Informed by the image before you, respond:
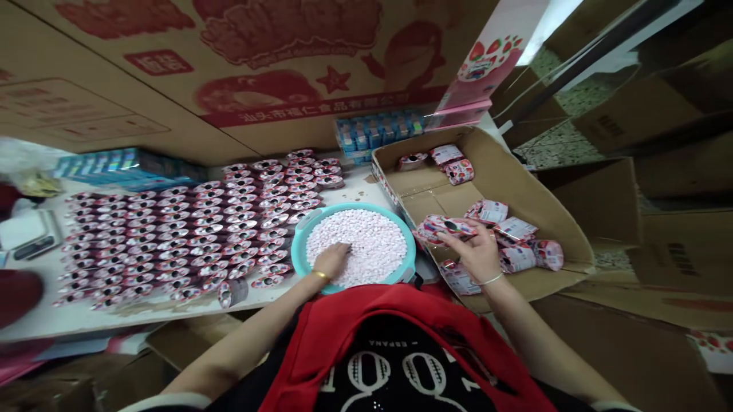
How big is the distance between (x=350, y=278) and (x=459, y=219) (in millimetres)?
326

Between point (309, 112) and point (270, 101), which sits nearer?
point (270, 101)

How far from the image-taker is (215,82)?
310 mm

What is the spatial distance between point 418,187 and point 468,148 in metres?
0.21

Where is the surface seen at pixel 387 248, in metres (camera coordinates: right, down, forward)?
(0.060, 0.145, 0.464)

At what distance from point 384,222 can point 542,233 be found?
415 millimetres

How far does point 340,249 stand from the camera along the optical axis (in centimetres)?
43.8

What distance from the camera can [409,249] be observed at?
0.44 meters

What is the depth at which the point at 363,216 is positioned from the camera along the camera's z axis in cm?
48.8

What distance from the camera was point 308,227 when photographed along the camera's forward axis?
1.578ft

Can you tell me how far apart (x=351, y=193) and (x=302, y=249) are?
0.27m

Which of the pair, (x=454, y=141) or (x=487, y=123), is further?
(x=487, y=123)

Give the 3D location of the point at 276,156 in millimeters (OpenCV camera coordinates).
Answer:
(-304, -230, 623)

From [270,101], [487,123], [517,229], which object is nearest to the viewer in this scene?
[270,101]

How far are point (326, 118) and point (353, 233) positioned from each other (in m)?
0.39

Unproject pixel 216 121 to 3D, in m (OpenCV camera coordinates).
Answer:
(-0.340, -0.259, 0.412)

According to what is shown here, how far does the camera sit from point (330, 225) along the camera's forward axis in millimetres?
500

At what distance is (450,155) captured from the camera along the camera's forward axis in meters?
0.54

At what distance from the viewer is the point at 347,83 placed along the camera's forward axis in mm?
343

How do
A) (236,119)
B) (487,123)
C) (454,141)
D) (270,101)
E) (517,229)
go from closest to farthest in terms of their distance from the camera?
(270,101) < (236,119) < (517,229) < (454,141) < (487,123)

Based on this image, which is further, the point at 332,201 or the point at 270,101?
the point at 332,201

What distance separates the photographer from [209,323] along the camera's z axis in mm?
950

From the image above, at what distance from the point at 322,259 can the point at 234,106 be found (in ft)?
1.54
